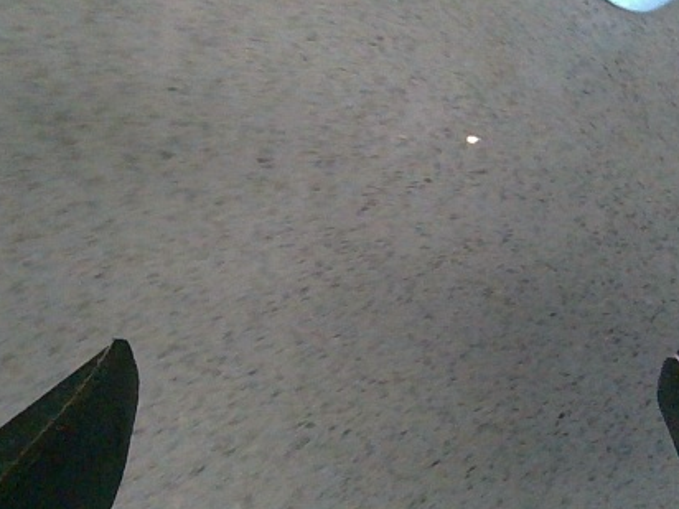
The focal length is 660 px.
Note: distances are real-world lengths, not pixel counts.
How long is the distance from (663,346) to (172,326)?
9.15 inches

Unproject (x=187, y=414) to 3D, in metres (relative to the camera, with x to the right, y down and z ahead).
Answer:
(-0.062, 0.065, 0.269)

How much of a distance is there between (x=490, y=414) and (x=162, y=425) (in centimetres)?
14.2

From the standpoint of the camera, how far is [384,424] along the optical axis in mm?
286

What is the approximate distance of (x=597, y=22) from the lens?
0.36 metres

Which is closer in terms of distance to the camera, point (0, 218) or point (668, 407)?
point (668, 407)

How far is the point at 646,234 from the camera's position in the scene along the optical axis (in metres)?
0.33

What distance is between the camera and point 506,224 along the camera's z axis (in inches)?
12.63

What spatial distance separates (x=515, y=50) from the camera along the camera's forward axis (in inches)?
13.69

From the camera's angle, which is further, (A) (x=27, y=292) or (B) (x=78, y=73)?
(B) (x=78, y=73)

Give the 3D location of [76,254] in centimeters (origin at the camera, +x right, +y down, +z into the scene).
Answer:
(-11.0, 0.0, 27.4)

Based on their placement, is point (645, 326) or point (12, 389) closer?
point (12, 389)

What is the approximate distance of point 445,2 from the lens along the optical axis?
345 mm

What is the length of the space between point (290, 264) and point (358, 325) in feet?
0.13

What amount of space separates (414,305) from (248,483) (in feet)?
0.34

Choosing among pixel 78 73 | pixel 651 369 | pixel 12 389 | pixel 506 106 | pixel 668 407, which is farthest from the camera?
pixel 506 106

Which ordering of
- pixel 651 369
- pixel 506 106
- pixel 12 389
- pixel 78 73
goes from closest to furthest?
pixel 12 389 → pixel 78 73 → pixel 651 369 → pixel 506 106

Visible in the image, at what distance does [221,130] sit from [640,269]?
0.22m

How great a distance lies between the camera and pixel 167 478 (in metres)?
0.26

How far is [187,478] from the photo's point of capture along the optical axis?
263 mm

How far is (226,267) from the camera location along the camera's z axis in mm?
286

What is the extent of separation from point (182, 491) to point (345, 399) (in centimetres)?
7.5

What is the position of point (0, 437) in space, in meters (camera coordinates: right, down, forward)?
(-0.040, 0.021, 0.077)
